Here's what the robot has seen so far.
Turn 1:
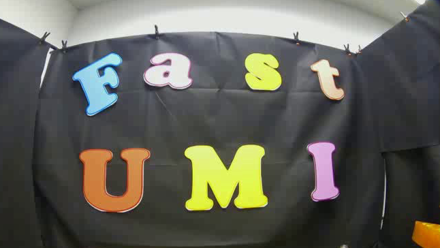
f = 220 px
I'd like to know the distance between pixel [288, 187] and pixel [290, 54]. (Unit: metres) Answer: 0.747
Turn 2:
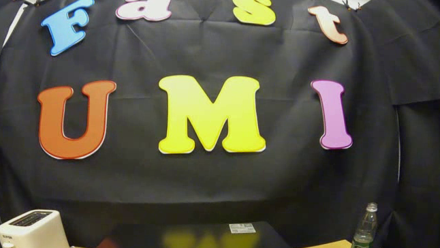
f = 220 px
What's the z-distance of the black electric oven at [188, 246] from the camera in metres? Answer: 0.268
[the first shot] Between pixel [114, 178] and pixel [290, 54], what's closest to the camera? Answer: pixel [114, 178]
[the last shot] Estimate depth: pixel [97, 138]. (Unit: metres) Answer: 0.578
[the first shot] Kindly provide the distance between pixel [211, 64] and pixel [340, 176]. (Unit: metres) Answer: 0.795
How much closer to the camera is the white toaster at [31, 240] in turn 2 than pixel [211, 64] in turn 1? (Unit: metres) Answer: 0.708
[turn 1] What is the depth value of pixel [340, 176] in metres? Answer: 0.833
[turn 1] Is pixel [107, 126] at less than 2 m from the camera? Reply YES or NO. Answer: YES
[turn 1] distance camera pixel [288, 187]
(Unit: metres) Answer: 0.798
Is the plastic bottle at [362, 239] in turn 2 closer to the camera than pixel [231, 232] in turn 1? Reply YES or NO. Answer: YES
